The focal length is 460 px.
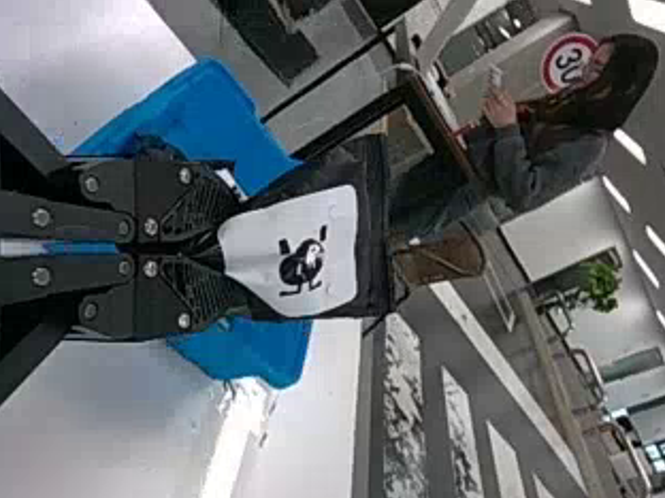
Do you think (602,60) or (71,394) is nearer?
(71,394)

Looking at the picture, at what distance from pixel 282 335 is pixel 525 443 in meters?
4.203

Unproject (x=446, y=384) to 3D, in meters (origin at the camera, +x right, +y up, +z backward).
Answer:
(0.765, -0.905, -3.027)

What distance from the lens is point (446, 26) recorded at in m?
1.283

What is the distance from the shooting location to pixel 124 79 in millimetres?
510

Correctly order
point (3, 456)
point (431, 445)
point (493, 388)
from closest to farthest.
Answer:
point (3, 456), point (431, 445), point (493, 388)

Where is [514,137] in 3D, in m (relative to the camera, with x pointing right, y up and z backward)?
(0.528, 0.325, -1.284)

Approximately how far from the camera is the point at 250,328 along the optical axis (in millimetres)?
461

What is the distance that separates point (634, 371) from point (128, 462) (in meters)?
7.593

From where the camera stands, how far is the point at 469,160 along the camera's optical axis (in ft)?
4.502

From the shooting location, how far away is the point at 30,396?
11.75 inches

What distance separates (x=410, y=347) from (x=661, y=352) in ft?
17.751

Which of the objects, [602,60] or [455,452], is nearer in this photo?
[602,60]

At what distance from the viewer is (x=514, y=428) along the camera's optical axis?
3.818 meters

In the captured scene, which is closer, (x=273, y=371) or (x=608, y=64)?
(x=273, y=371)

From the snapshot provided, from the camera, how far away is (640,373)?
6178mm

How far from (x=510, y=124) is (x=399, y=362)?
5.527 feet

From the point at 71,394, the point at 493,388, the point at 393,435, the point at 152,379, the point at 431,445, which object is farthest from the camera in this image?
the point at 493,388

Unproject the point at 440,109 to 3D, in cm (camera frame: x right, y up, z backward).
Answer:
(30.7, 39.6, -128.2)

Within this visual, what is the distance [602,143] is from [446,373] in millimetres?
2203

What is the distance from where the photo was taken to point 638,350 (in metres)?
6.220

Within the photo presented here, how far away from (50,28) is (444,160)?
3.419 feet

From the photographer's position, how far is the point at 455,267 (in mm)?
1988
